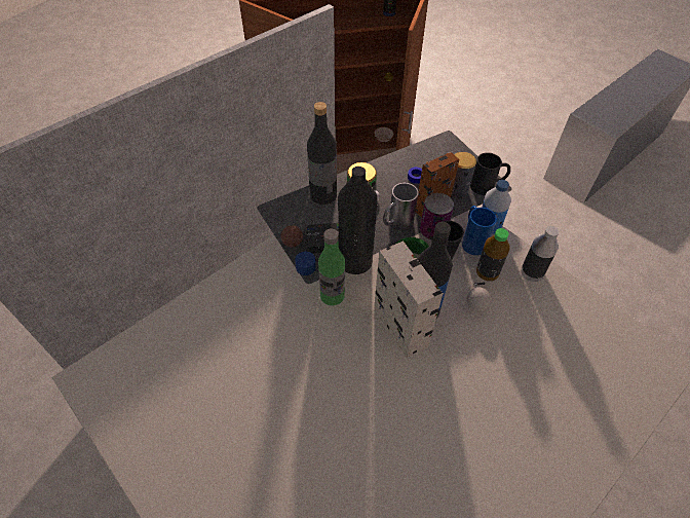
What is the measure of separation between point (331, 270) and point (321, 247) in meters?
0.201

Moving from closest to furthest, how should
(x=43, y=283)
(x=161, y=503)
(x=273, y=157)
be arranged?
(x=161, y=503)
(x=43, y=283)
(x=273, y=157)

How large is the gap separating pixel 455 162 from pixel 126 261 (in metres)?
0.966

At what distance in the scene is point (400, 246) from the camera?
1.110m

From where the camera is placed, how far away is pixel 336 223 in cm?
140.7

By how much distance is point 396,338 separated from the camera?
1210mm

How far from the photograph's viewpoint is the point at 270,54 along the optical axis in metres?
1.451

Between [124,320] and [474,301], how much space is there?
110.2 centimetres

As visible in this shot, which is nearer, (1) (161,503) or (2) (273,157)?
(1) (161,503)

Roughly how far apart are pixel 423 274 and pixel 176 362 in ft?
1.912

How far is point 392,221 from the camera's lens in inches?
55.46

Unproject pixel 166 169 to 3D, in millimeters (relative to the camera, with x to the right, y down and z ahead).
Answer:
(-479, -243, 1445)

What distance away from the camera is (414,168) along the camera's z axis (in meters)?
1.552

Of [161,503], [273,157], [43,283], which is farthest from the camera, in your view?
[273,157]

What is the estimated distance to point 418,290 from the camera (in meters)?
1.043

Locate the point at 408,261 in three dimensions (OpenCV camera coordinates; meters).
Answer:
(0.130, 0.005, 1.086)

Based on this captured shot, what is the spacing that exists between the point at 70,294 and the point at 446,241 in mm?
1054

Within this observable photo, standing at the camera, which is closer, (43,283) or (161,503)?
(161,503)

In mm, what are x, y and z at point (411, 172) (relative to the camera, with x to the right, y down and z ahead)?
(194, -253, 1544)

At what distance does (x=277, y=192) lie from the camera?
6.028 ft

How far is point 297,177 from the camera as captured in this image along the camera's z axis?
1.860m

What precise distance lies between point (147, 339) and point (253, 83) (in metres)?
0.738
